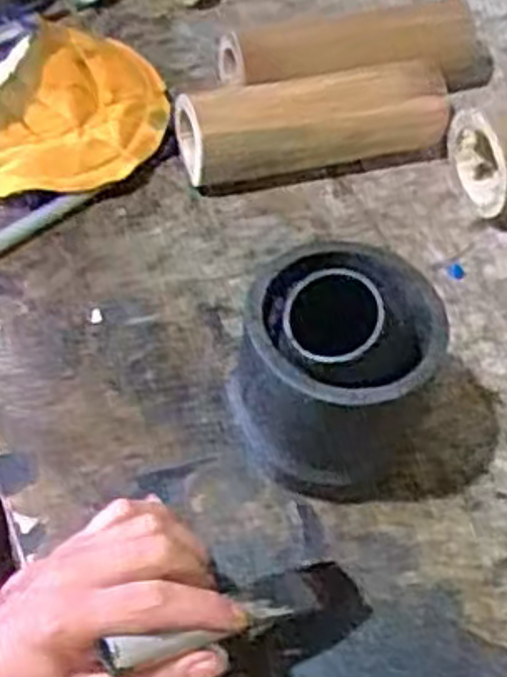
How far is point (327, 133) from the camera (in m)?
0.660
